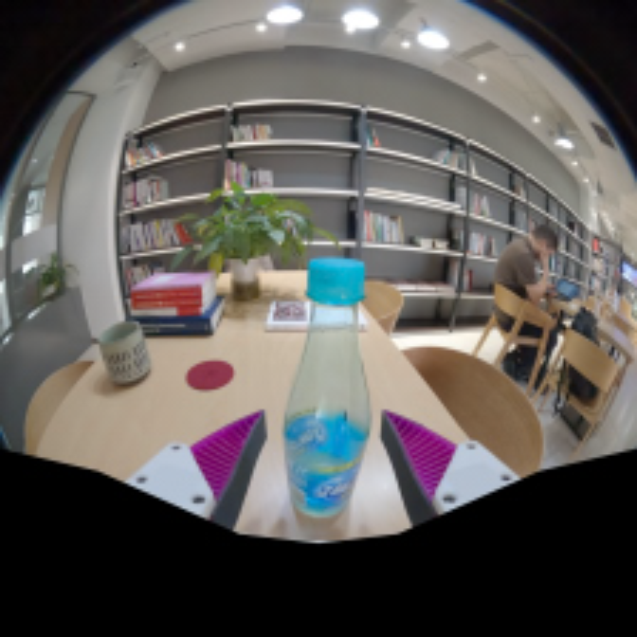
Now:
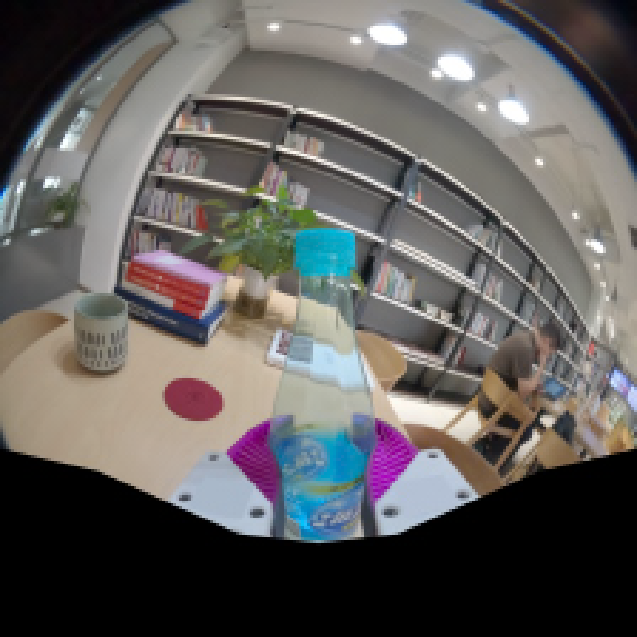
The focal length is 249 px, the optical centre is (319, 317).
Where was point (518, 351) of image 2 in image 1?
[517, 258]
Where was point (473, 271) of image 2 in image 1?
[454, 195]
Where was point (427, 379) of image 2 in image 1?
[444, 310]
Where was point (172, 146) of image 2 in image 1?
[131, 182]
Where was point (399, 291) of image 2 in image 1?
[389, 234]
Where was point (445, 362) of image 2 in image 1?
[455, 289]
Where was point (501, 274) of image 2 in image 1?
[483, 190]
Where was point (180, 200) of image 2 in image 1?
[158, 226]
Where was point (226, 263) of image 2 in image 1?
[212, 263]
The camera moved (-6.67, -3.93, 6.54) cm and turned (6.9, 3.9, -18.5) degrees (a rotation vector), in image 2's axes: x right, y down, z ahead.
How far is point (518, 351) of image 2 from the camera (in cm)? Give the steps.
Same point in image 1: (517, 258)
Lens distortion: too large to triangulate
Estimated depth ≈ 115.0 cm
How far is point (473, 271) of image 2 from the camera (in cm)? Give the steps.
Same point in image 1: (454, 195)
Lens distortion: too large to triangulate
Estimated depth ≈ 220.6 cm
